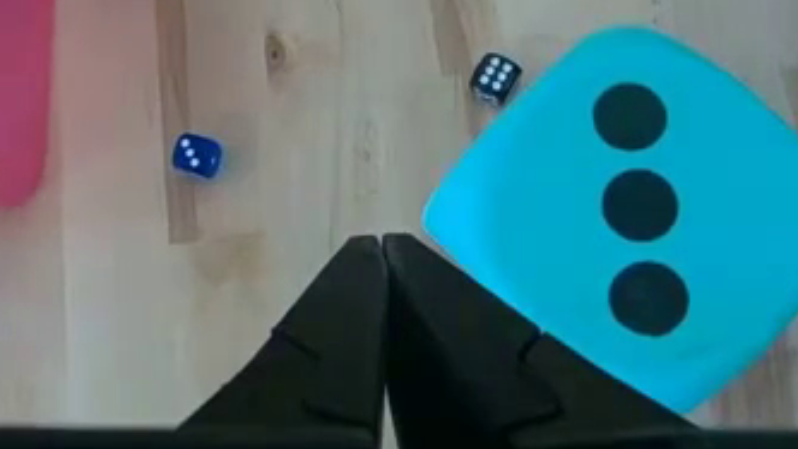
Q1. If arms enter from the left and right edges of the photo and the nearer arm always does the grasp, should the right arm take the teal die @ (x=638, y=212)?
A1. yes

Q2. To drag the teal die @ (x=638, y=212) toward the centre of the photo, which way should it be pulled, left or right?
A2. left

